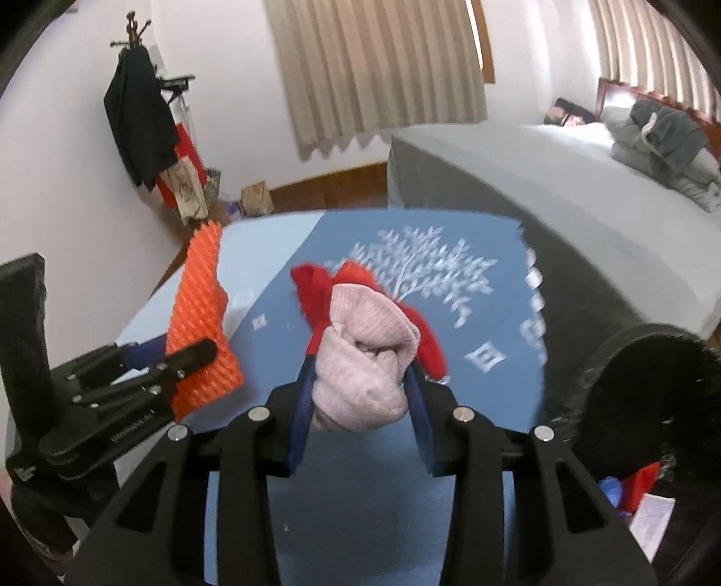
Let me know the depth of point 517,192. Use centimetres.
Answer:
59
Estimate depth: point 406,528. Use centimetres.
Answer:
13
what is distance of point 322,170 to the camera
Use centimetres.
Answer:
198
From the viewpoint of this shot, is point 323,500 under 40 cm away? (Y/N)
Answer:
Y
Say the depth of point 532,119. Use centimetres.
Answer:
183
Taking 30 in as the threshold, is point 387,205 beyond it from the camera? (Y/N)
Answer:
Y
